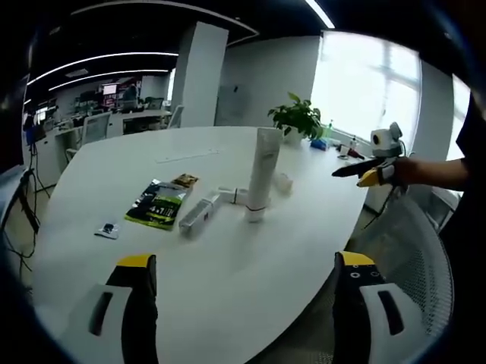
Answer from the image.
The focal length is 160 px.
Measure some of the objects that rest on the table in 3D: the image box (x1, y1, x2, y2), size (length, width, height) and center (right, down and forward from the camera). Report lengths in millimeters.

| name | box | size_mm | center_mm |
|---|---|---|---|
| white rectangular box | [178, 192, 222, 237] | [117, 31, 29] | [-80, 63, 304] |

